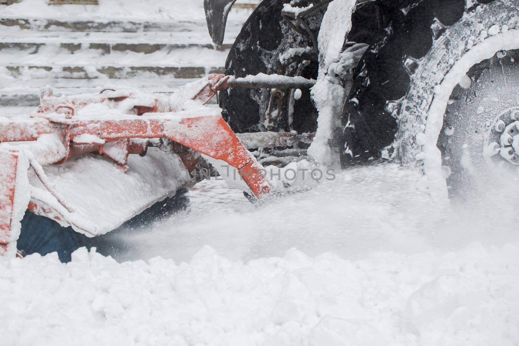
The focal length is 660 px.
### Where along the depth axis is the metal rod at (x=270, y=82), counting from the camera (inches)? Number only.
148.4

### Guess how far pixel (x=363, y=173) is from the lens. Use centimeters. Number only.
316.0

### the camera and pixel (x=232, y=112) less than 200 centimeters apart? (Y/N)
N.

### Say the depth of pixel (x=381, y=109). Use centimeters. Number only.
306.6

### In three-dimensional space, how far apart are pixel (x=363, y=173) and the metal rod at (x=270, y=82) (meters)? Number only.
0.910

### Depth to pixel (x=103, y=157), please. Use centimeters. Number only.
340.4

